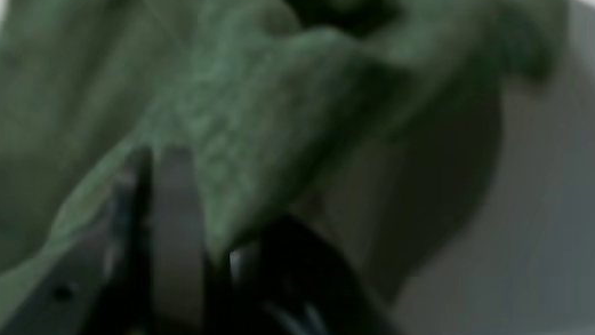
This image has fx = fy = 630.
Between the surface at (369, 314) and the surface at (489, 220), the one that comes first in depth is the surface at (369, 314).
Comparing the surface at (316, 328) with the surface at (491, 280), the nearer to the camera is the surface at (316, 328).
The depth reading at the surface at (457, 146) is 24.0 centimeters.
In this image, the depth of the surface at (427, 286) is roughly 24.8 centimeters.
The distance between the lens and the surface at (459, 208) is 24.0 centimeters.
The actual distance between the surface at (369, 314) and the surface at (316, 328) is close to 0.8 centimeters.
